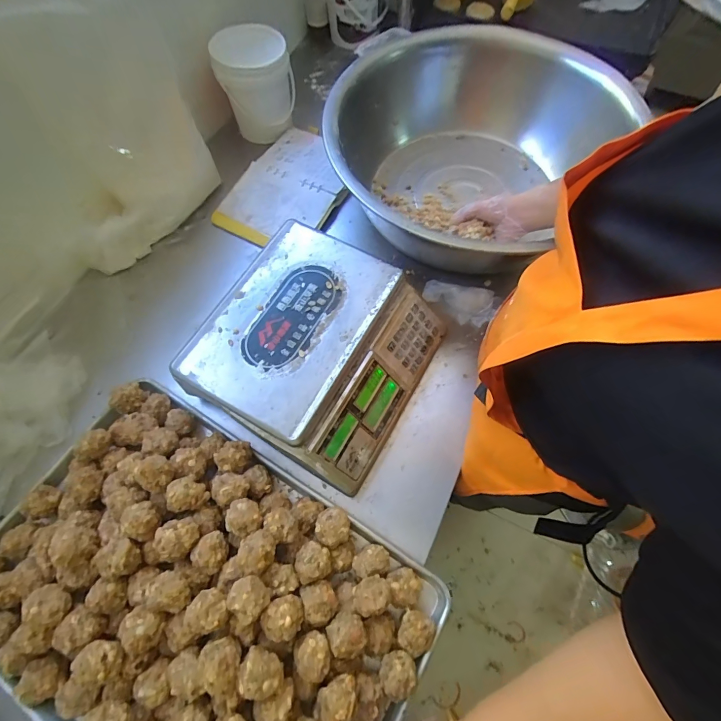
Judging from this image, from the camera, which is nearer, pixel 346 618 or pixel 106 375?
pixel 346 618

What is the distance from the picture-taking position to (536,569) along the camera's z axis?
1.23 metres

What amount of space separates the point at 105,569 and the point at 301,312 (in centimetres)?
41.0

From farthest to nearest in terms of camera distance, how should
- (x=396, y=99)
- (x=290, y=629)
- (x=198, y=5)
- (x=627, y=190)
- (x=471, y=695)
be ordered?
(x=471, y=695) → (x=396, y=99) → (x=198, y=5) → (x=290, y=629) → (x=627, y=190)

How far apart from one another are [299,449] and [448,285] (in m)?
0.40

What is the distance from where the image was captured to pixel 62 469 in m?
0.59

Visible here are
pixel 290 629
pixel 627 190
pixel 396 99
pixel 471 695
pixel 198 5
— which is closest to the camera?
pixel 627 190

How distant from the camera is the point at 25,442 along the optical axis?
0.59 m

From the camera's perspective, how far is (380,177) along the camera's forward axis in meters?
0.83

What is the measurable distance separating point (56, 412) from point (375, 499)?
1.787ft

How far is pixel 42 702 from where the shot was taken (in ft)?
1.54

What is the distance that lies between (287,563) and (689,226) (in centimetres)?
53.2

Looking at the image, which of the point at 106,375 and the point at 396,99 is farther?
the point at 396,99

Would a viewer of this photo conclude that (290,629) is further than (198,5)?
No

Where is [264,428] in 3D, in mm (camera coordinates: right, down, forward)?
(-131, 93, 518)

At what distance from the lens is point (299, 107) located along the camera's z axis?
895 millimetres

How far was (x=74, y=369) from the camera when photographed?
0.65m

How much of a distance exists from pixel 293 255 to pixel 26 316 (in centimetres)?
50.5

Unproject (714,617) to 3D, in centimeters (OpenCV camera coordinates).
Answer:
(17.5, 12.7, 18.7)

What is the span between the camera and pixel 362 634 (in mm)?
459

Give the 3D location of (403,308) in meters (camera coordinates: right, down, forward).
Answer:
(0.068, -0.082, 0.604)

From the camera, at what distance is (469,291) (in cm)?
69.2

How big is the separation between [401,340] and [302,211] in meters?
0.37
